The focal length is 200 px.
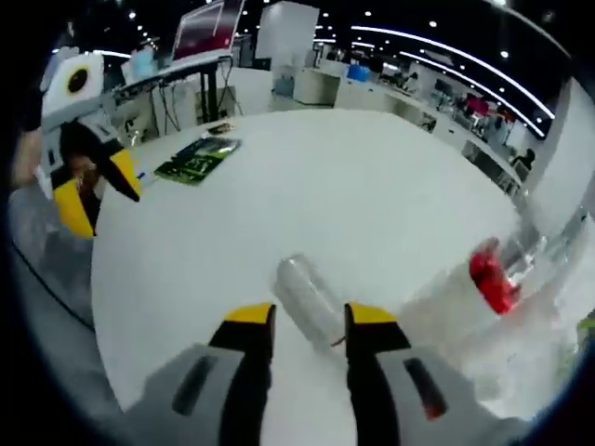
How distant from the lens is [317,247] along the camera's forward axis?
0.211 meters

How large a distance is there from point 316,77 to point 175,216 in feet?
12.130

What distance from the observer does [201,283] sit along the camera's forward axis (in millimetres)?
159

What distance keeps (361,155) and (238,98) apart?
1.781 meters

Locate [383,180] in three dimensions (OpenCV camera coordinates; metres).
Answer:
(0.137, -0.069, 0.332)

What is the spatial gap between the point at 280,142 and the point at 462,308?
1.279ft

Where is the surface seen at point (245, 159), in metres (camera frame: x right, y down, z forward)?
(-0.107, -0.102, 0.313)

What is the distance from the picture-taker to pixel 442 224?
27.7 centimetres

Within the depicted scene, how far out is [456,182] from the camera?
415 millimetres

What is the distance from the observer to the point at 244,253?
0.630 ft

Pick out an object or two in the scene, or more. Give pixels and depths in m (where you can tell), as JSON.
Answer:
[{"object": "packet", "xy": [198, 158], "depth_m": 0.295}, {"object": "red cap", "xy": [483, 279]}]

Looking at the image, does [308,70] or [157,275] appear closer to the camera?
[157,275]

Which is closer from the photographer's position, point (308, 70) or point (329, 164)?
point (329, 164)

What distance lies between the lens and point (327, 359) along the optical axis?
13.2 centimetres

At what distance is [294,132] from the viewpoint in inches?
16.59

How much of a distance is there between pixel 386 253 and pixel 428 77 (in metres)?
5.567

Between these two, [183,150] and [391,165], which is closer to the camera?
[183,150]

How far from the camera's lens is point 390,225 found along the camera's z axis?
25.4 cm
